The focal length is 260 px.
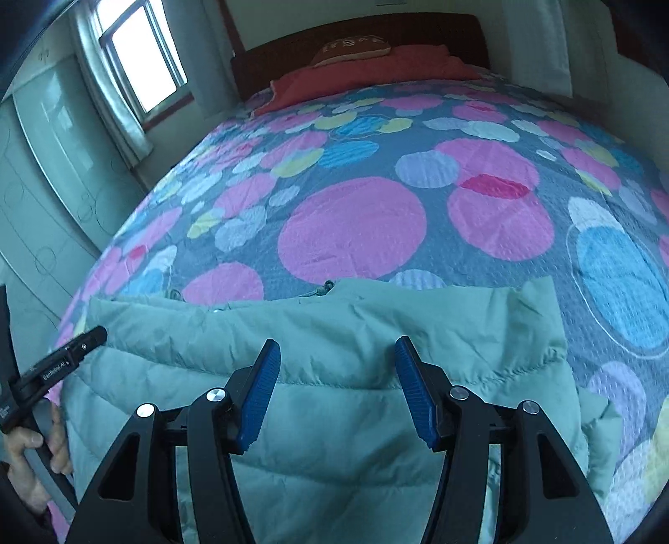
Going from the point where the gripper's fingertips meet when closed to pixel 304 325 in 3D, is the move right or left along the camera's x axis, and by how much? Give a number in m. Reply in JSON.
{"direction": "left", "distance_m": 0.020}

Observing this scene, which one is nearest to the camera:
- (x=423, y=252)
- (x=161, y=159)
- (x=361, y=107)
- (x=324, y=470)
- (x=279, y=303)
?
(x=324, y=470)

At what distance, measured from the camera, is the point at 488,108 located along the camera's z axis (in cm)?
40.8

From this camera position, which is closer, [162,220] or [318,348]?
[318,348]

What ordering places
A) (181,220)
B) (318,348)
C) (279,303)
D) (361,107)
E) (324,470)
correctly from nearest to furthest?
(324,470), (318,348), (279,303), (181,220), (361,107)

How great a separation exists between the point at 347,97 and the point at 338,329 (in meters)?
0.84

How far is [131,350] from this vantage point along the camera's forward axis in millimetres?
163

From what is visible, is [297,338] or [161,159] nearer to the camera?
[297,338]

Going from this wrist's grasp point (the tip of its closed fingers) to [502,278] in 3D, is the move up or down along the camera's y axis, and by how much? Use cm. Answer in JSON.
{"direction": "up", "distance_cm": 3.8}

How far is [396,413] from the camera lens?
0.350 ft

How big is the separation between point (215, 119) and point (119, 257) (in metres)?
1.47

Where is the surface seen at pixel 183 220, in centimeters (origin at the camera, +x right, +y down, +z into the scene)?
(-27.9, -10.9, 39.4)

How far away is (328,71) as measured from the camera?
31.66 inches

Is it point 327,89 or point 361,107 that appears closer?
point 361,107

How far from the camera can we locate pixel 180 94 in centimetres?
124.7

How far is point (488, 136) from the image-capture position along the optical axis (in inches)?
12.23

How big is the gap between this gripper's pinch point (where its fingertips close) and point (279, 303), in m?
0.05

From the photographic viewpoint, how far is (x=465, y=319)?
12.2 cm

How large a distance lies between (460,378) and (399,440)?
0.04 metres

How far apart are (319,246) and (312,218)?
47mm

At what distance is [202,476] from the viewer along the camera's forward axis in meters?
0.04

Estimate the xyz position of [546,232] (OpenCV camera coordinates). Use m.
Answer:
(0.199, -0.047, 0.183)

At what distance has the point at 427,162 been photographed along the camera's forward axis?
11.42 inches

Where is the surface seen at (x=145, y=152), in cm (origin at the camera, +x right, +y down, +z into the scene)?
(-153.5, -102.7, 141.2)

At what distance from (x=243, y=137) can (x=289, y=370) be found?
776 millimetres

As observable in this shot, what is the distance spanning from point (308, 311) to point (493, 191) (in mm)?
236

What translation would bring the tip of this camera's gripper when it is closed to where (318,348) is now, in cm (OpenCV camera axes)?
(-1.2, -0.1, 0.2)
